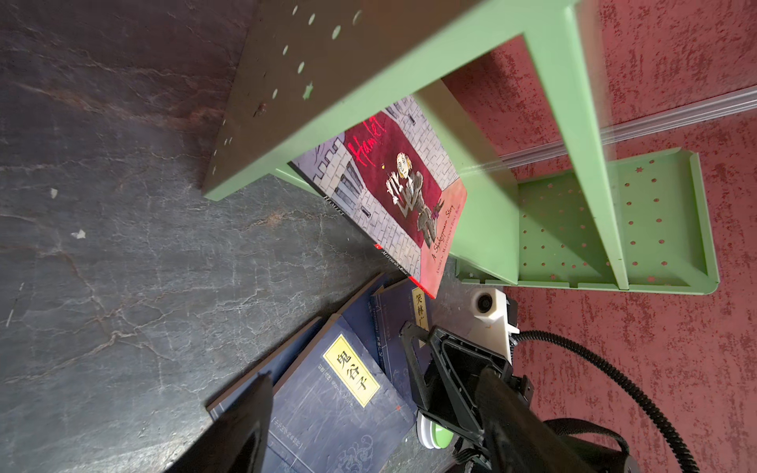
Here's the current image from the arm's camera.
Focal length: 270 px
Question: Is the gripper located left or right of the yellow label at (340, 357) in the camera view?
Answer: Right.

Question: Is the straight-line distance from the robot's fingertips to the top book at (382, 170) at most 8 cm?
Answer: Nope.

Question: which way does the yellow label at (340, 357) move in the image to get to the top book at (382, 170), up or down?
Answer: Up.

